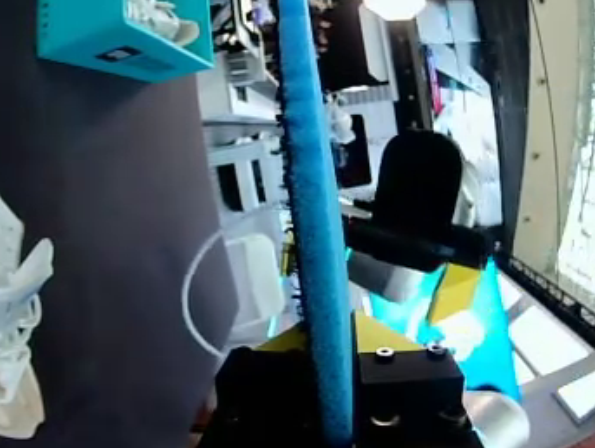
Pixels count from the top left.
The point at <219, 235> is how far from the camera?
103.4 cm
Camera-to-point at <89, 299> range?
42.6 cm
please estimate depth for the point at <235, 112>
255.7 cm
Please compare the point at <85, 139> and the point at <559, 256> and say which is nearer to the camera.
The point at <85, 139>
Between the point at <370, 254> and the point at <545, 25>, which is at greater depth?
The point at <545, 25>
